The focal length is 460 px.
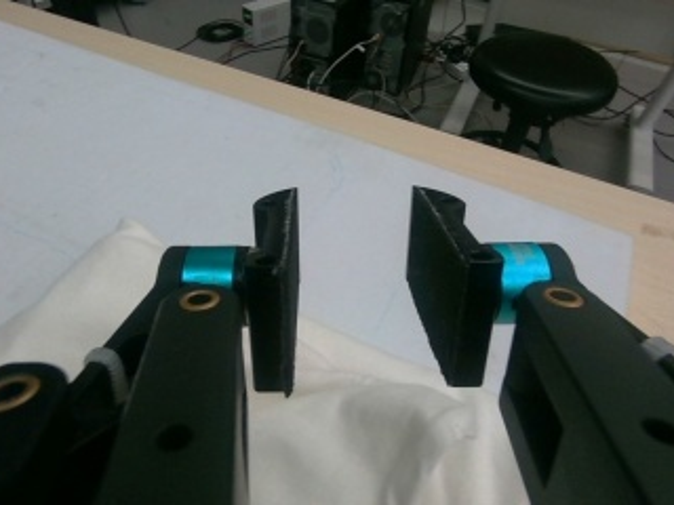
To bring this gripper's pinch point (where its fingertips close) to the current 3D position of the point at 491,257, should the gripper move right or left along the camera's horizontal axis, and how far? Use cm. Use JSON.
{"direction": "right", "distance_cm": 2.4}

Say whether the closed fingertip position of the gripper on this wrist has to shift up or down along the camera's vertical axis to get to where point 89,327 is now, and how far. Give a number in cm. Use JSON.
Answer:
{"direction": "down", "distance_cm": 2.8}

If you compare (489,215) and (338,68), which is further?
(338,68)

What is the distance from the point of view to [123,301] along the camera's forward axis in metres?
0.22

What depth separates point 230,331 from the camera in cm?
6.6

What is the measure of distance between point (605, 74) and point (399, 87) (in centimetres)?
82.3

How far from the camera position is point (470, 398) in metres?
0.23

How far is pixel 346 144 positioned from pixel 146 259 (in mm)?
196

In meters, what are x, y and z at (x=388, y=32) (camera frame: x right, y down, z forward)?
(0.176, -0.755, 1.571)

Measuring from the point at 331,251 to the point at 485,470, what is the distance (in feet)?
0.48

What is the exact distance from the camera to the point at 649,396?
56 millimetres

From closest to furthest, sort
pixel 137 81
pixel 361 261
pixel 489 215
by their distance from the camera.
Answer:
pixel 361 261, pixel 489 215, pixel 137 81

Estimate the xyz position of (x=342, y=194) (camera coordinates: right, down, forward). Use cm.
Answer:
(0.3, -4.1, 32.7)

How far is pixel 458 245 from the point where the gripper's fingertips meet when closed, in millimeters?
31

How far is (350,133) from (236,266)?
0.34m

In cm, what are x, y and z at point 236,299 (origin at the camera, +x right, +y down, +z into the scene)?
(-1.6, 0.8, 7.4)

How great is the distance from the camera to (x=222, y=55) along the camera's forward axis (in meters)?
1.86

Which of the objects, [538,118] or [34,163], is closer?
[34,163]

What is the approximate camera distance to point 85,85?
40.6 centimetres

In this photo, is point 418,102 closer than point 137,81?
No

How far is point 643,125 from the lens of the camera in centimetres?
158.0

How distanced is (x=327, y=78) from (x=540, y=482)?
1630mm

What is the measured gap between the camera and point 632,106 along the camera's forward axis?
1.68 metres

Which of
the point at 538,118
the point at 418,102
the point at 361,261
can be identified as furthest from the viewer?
the point at 418,102

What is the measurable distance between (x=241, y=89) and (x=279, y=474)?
1.193 ft

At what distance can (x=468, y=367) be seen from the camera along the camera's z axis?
9.4 cm

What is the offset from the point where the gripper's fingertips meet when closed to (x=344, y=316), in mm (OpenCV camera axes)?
(0, 30, 145)
